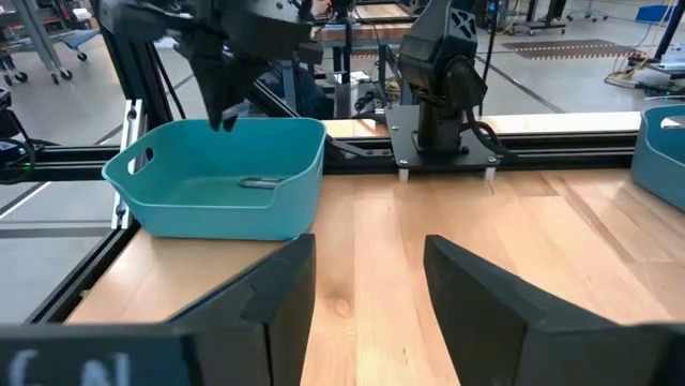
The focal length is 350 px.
Please say if the teal bin at pixel <657, 167> is on the left or right of the tool.
right

Quick one: depth of the teal bin at pixel <657, 167>? Don't use digits.
thirty-seven centimetres

